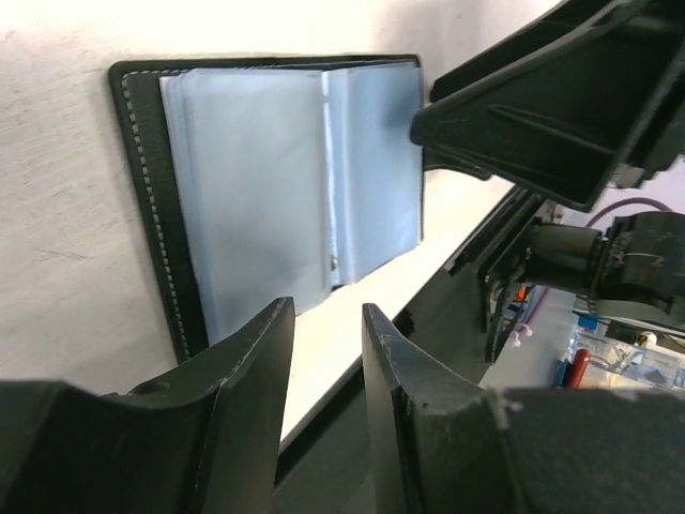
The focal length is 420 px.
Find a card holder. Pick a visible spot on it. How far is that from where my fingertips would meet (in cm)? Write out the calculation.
Where the fingertips would meet: at (326, 310), depth ≈ 14.9 cm
Card holder: at (301, 198), depth ≈ 16.5 cm
Forward = object depth - fingertip depth = 16.5 - 14.9 = 1.6 cm
Right of the fingertips ≈ -1.0 cm
Down from the fingertips ≈ -4.2 cm
Straight-line distance = sqrt(forward^2 + right^2 + down^2) = sqrt(1.6^2 + (-1.0)^2 + (-4.2)^2) = 4.6 cm
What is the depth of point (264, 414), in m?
0.10
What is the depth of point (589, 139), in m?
0.16
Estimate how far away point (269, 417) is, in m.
0.10
